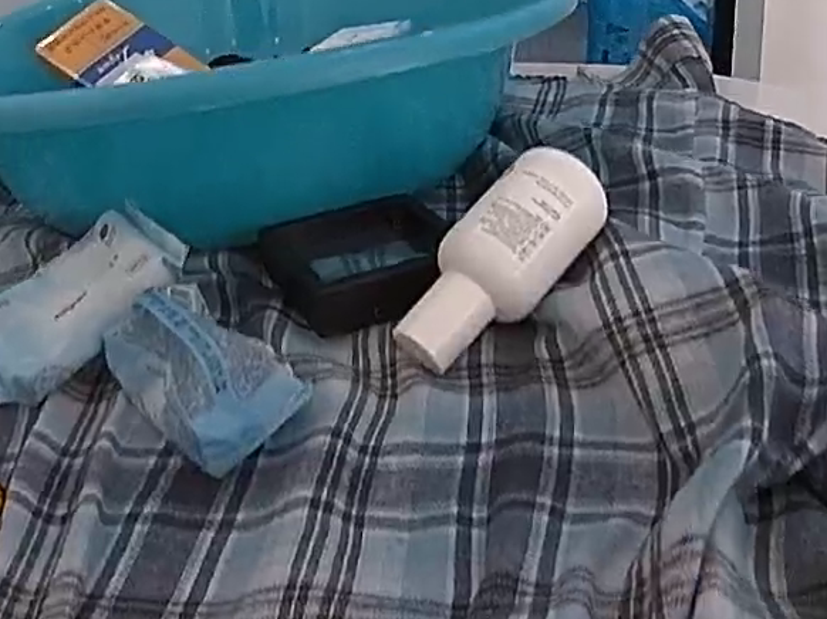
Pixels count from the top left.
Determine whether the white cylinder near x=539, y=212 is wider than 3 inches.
No.
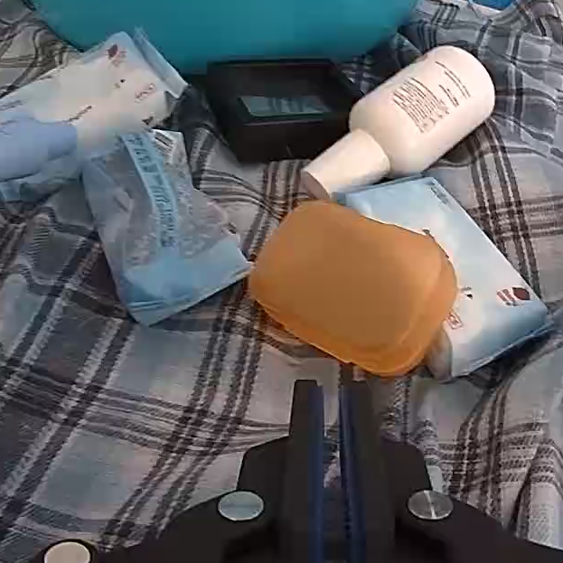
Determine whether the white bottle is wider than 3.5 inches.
No.
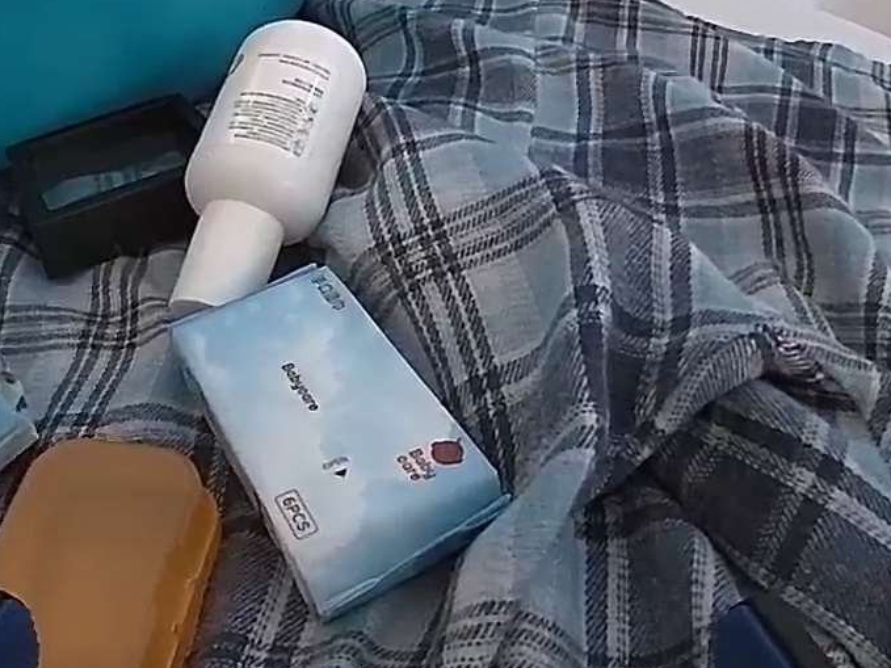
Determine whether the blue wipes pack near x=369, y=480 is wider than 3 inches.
No.
